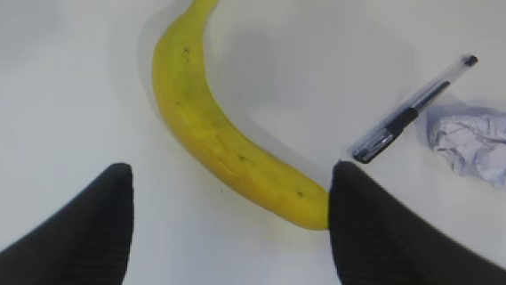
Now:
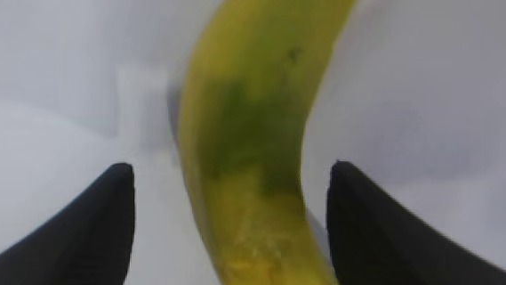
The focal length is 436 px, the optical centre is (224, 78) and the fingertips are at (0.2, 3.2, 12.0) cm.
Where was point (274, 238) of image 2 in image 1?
[211, 120]
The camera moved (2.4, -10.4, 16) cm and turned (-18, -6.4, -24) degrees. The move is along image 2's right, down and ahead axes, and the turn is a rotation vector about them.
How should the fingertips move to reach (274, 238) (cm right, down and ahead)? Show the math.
In image 1: (211, 120)
Lens distortion: small
Corrected for the turn = (211, 120) rotated by (18, 6.4, 24) degrees = (272, -14)
Disparity in y = -14 − 238 = -252 px
Pixels from centre = -14 − 78 = -92 px
Depth = (focal length × move down − pixels from centre × move ahead) ÷ disparity = (436 × (-10.4) − (-92) × 16) ÷ (-252) = (-4534.4 − (-1472)) ÷ (-252) = -3062.4 ÷ (-252) = 12.2 cm
Right of the camera = (x − centre x) × depth ÷ focal length = (274 − 224) × 12.2 ÷ 436 = 1.4 cm
Down from the camera = (y − centre y) × depth ÷ focal length = (238 − 78) × 12.2 ÷ 436 = 4.5 cm
Offset = (right, down, depth) − fingertips = (1.4, 4.5, 12.2) − (0.2, 3.2, 12.0) = (1.2, 1.3, 0.2) cm
If I closed now, would that point be between the fingertips? maybe
